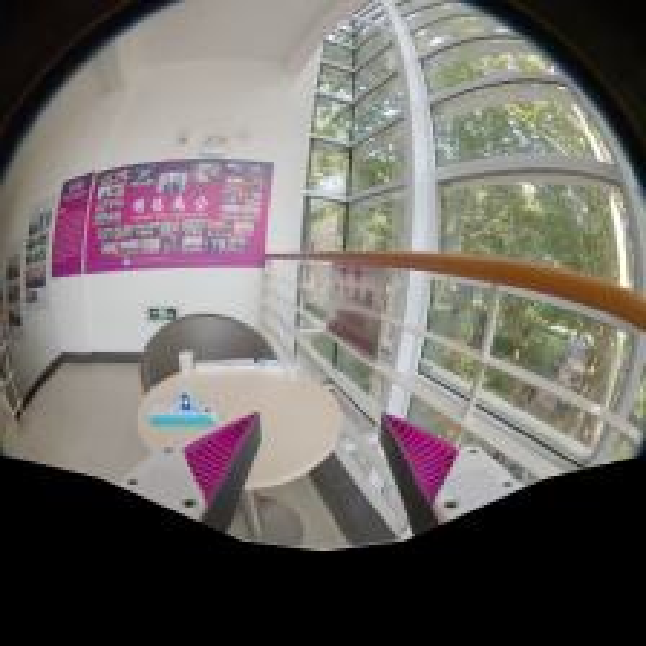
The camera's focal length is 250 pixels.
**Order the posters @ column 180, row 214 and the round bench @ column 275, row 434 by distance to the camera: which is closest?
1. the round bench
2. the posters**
1

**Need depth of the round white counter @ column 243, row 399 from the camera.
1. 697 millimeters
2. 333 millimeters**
1

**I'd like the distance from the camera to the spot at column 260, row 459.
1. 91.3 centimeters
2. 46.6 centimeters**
2

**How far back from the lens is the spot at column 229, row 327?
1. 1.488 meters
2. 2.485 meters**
1

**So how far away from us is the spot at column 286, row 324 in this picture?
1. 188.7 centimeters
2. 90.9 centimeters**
1

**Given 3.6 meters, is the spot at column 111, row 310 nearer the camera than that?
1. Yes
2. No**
1

